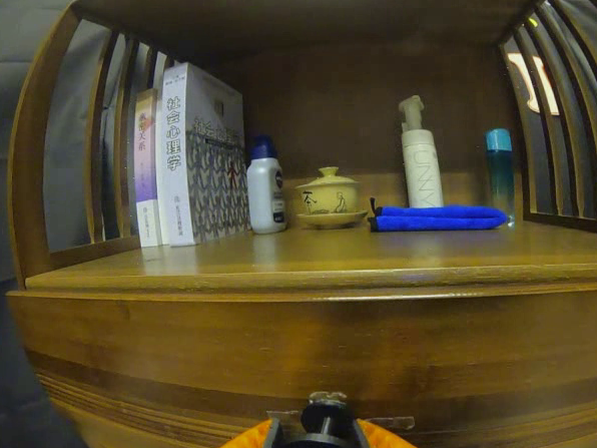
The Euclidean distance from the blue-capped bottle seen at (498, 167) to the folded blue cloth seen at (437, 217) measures 0.15 m.
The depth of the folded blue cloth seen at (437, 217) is 0.31 m.
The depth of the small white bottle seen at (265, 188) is 0.39 m.
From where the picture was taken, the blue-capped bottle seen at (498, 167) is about 0.36 m away.
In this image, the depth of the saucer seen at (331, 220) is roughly 0.38 m.
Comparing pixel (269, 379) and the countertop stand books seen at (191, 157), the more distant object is the countertop stand books seen at (191, 157).
